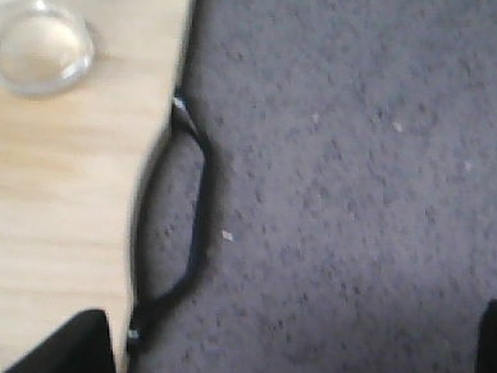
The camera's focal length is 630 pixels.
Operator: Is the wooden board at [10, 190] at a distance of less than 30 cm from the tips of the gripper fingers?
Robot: yes
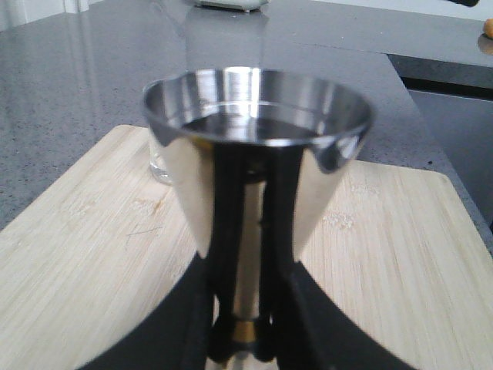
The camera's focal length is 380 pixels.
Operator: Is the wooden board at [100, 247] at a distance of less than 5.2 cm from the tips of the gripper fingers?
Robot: no
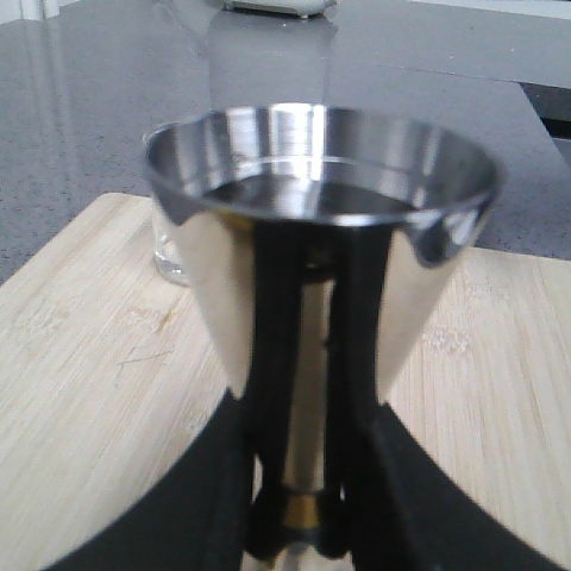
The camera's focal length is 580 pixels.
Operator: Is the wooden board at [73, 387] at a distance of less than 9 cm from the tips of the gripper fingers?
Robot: no
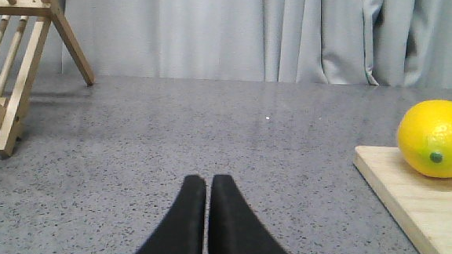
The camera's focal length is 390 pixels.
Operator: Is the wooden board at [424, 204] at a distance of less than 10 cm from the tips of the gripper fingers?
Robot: no
